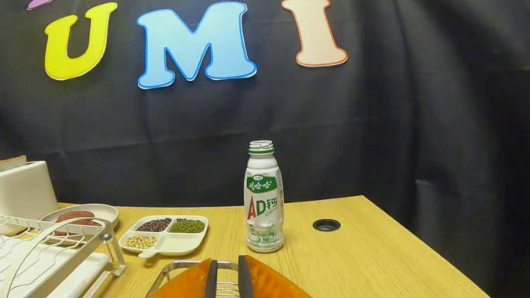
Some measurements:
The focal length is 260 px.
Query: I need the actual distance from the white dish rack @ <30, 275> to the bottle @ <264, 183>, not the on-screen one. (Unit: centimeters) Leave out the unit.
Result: 40.8
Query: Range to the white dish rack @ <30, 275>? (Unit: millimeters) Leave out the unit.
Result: 266
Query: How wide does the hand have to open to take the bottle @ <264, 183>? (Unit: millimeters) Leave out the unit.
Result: 56
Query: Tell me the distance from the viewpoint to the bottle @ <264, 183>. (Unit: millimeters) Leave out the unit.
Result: 357
